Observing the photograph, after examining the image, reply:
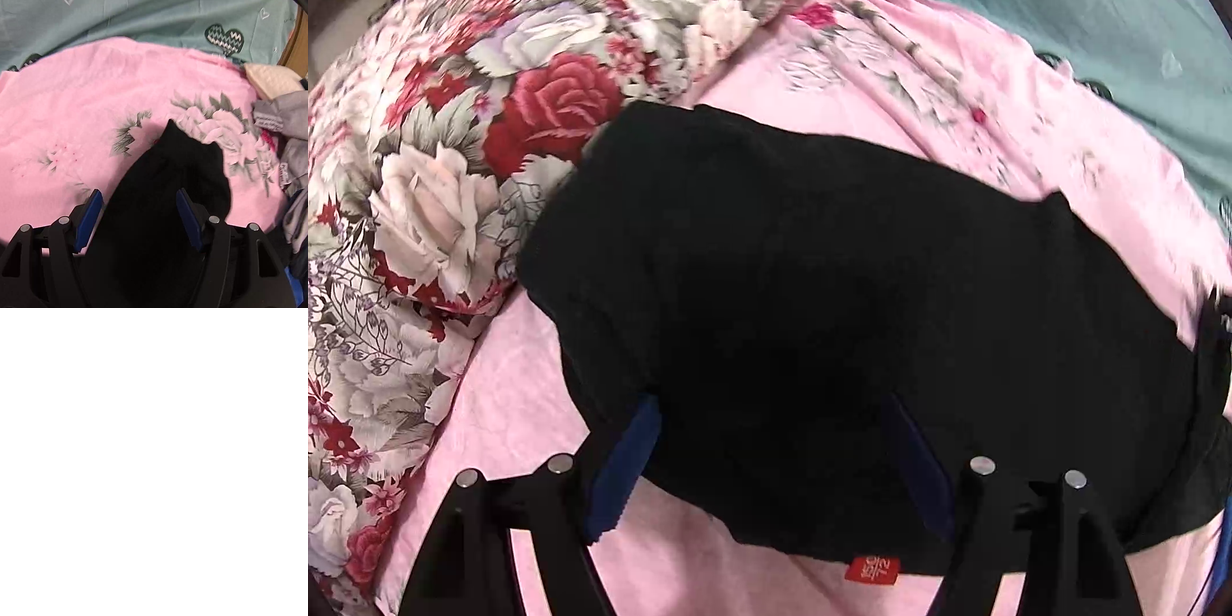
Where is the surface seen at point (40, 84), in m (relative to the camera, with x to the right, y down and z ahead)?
(-0.197, -0.125, 0.176)

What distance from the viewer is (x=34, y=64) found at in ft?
0.622

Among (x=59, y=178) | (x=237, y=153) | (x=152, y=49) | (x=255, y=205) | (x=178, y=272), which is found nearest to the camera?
(x=178, y=272)

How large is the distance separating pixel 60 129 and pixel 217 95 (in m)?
0.263

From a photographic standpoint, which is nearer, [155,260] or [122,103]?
[155,260]

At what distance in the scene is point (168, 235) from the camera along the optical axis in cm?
11.9

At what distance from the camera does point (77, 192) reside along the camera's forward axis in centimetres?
13.4

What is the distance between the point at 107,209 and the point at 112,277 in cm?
7.1

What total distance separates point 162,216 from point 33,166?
0.161 m

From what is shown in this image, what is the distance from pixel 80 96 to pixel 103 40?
0.154m

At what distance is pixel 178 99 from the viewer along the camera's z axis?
0.212 meters

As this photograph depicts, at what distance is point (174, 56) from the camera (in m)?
0.240

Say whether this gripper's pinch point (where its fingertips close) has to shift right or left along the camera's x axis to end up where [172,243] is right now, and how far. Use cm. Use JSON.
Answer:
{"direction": "right", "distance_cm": 2.9}

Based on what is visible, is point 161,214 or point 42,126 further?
point 42,126

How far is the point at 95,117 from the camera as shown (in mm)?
174

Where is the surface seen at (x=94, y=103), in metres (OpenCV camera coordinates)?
(-0.081, -0.070, 0.181)

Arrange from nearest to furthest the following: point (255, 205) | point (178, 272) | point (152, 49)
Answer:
point (178, 272), point (255, 205), point (152, 49)

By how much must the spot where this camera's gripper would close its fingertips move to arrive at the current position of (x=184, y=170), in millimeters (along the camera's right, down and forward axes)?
(43, -20, 22)

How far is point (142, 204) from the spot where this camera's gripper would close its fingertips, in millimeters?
11

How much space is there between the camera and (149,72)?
0.208 metres

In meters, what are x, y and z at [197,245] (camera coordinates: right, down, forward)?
(0.025, 0.050, 0.066)

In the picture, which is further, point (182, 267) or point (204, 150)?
point (204, 150)

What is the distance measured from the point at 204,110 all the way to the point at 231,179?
113 millimetres

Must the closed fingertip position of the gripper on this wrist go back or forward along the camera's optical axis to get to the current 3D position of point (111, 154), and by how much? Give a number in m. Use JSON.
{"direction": "forward", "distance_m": 0.030}

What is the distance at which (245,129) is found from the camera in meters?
0.220

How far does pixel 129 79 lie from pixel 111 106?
56mm

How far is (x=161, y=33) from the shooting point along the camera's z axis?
264 millimetres
